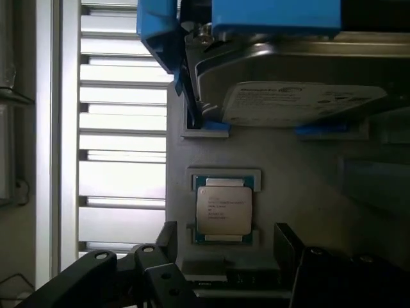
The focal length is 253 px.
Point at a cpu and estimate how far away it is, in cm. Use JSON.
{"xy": [223, 209], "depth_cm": 19.3}
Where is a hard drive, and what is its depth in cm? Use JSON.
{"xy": [288, 96], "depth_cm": 10.1}
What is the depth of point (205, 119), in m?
0.174
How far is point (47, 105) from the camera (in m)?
0.210
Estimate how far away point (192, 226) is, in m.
0.202
